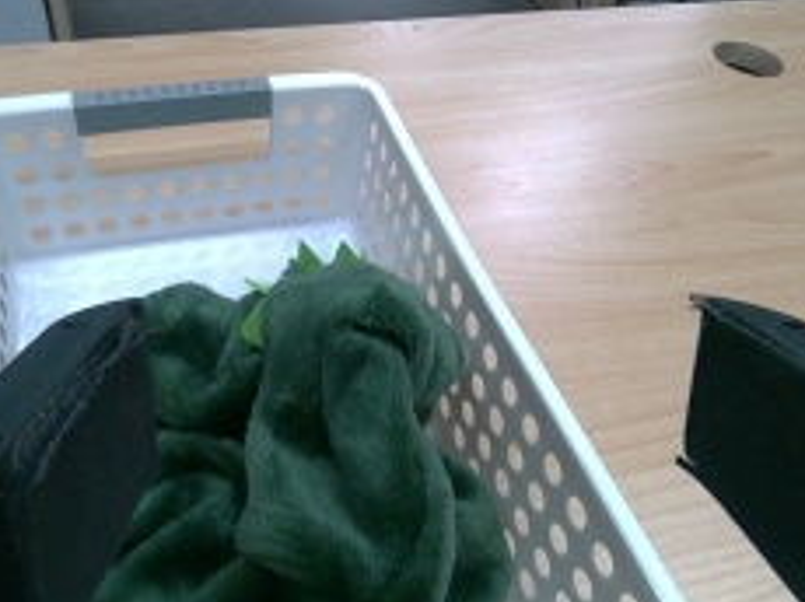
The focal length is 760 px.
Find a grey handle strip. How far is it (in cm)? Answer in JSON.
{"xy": [155, 106], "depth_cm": 30.4}
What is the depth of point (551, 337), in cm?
33.2
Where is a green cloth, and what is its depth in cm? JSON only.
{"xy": [309, 572], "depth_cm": 17.1}
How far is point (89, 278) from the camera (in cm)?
32.9
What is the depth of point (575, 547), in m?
0.21
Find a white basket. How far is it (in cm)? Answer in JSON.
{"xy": [61, 236], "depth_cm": 32.9}
